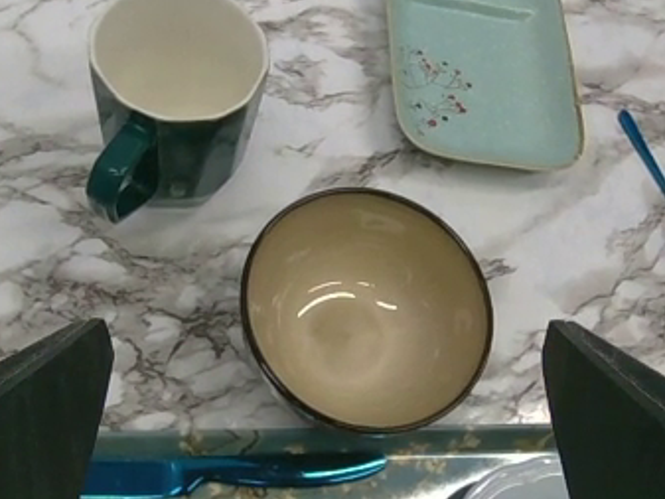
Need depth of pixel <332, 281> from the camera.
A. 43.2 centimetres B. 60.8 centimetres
A.
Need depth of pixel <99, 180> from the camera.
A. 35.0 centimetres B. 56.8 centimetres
A.
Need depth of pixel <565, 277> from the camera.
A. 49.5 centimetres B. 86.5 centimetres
A.
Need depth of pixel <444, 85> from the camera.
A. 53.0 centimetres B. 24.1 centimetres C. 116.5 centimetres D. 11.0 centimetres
A.
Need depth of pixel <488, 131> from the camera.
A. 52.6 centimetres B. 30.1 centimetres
A.
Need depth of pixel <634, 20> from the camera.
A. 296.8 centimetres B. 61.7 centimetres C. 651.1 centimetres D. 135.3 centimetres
B.
